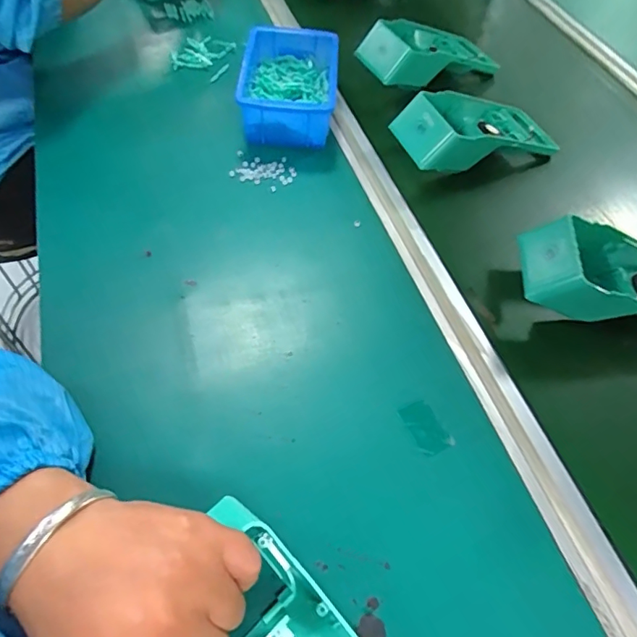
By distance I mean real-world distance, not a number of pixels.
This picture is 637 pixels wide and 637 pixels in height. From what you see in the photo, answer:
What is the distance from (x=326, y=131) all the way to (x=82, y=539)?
0.42m

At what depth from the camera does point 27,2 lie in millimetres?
431

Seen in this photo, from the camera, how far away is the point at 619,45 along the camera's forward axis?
1093 mm

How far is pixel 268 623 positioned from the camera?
0.854 ft

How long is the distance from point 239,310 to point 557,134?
0.77 meters

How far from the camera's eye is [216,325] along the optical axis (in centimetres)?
36.6

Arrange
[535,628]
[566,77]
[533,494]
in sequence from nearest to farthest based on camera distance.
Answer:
[535,628] → [533,494] → [566,77]

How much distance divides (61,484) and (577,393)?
373 millimetres

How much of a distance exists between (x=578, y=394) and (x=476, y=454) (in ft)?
0.39

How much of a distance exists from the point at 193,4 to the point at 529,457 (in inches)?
27.09

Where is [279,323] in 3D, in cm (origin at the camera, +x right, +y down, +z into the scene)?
(-3.1, 0.4, 37.1)

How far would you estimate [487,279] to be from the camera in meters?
0.43

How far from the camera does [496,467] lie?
32.5 centimetres

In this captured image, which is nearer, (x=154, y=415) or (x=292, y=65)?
(x=154, y=415)

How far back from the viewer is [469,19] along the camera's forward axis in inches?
38.08

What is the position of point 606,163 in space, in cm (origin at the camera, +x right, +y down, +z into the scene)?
(53.2, -28.6, 86.0)

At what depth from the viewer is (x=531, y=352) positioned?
0.39m

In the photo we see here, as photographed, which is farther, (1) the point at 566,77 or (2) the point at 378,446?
(1) the point at 566,77

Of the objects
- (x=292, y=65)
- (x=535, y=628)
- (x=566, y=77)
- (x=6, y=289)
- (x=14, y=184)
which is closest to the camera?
(x=535, y=628)

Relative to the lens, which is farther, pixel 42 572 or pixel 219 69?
pixel 219 69

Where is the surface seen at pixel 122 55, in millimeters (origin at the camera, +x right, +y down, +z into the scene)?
(-230, -309, 549)

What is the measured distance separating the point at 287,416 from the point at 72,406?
14.2 centimetres

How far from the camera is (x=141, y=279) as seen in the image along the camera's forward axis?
40.0 cm
